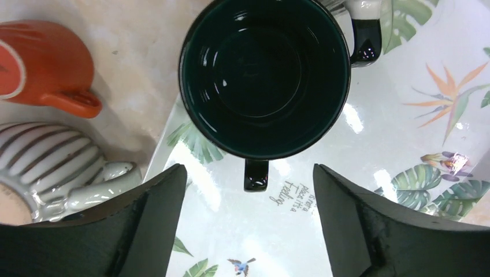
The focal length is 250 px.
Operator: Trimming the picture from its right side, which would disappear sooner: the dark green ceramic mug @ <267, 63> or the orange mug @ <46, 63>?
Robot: The dark green ceramic mug
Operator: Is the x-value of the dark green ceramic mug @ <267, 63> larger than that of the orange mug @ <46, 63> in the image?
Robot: Yes
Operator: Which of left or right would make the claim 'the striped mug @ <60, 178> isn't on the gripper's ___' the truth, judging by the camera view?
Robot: Right
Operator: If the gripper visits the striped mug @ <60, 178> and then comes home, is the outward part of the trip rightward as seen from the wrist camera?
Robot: No
